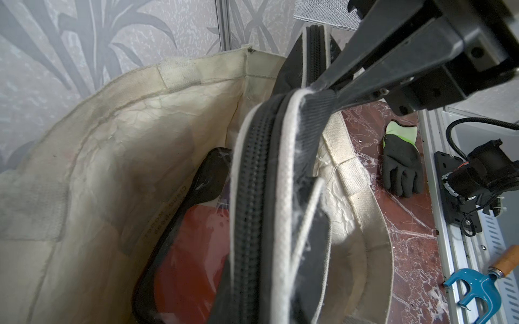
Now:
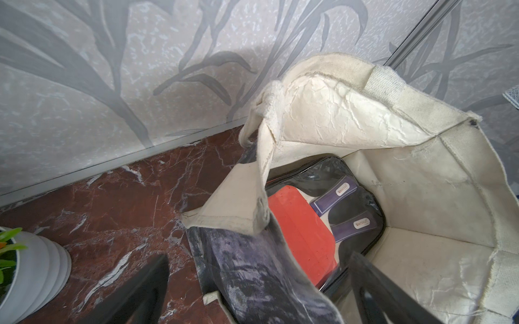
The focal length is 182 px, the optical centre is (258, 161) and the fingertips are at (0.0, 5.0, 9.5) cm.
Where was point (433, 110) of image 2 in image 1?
[225, 61]
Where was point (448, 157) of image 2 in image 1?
[263, 80]
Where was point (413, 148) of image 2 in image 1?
[244, 95]
